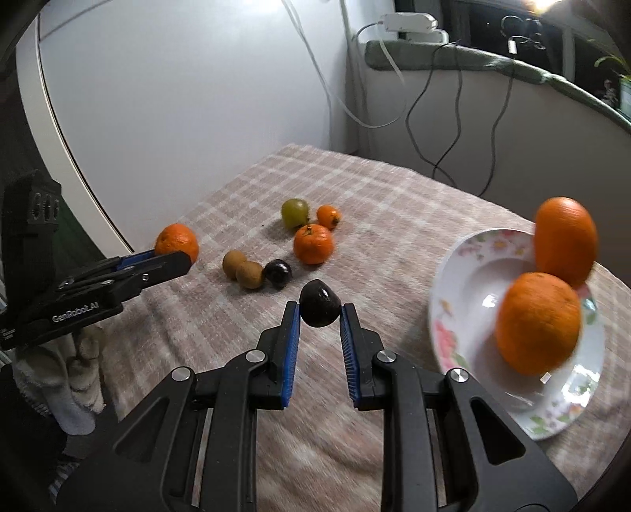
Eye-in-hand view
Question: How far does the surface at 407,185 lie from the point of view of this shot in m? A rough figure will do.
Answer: 0.29 meters

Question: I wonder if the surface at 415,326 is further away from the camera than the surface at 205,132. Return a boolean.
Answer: False

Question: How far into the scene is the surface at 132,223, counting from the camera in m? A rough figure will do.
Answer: 0.30 meters

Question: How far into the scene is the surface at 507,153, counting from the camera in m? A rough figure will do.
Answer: 0.38 meters

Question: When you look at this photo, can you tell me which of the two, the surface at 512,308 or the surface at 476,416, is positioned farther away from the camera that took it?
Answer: The surface at 512,308

